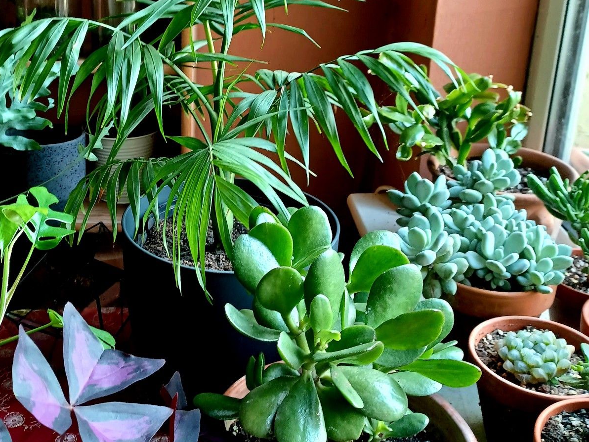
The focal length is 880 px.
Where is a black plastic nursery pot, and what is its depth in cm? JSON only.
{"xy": [190, 314], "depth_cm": 80.3}
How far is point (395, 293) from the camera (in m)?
0.627
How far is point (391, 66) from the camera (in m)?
0.795
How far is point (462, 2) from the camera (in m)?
1.099
